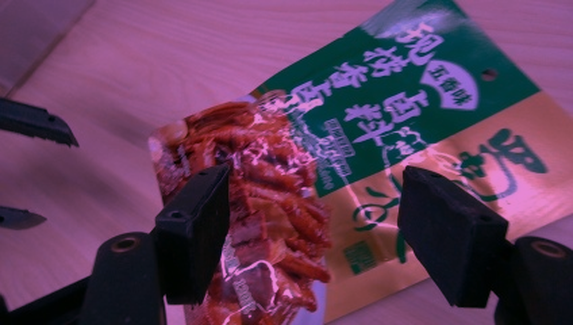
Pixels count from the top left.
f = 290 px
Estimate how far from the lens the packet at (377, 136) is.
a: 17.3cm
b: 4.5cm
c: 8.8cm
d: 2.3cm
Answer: a: 17.3cm
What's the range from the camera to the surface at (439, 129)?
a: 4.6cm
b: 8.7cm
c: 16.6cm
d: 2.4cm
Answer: c: 16.6cm
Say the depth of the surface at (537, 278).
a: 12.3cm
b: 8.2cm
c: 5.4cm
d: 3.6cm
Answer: c: 5.4cm
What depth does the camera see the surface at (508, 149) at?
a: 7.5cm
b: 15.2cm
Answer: b: 15.2cm
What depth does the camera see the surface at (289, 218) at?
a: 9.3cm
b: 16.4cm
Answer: b: 16.4cm
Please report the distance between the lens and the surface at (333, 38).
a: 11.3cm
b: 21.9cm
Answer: b: 21.9cm
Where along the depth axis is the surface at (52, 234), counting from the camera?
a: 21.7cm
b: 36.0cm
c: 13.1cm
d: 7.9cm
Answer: a: 21.7cm
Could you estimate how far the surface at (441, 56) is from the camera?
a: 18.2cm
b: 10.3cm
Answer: a: 18.2cm
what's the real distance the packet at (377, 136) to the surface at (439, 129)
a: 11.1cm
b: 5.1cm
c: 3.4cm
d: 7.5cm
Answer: c: 3.4cm
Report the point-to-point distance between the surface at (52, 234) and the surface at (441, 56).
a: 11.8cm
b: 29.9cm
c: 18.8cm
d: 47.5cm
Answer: b: 29.9cm
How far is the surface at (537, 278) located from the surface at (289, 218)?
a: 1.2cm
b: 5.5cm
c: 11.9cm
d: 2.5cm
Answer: c: 11.9cm
